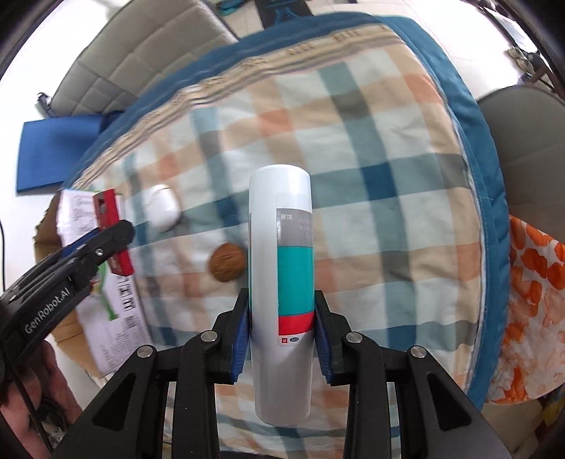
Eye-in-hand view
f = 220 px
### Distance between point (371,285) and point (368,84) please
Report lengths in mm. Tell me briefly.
Straight line: 170 mm.

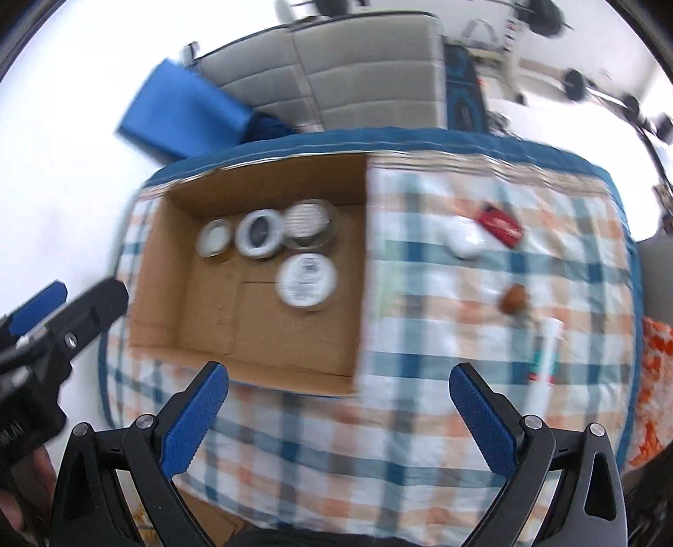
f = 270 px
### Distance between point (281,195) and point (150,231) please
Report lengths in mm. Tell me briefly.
Straight line: 212 mm.

